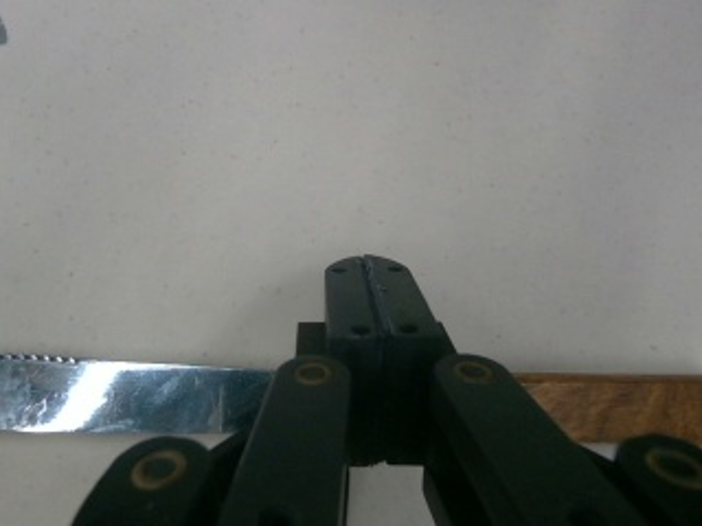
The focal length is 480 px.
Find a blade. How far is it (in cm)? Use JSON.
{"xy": [29, 393], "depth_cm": 10.5}
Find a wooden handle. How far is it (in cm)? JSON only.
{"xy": [606, 408], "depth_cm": 10.4}
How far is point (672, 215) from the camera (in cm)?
12.9
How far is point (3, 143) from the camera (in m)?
0.113
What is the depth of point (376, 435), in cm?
7.8
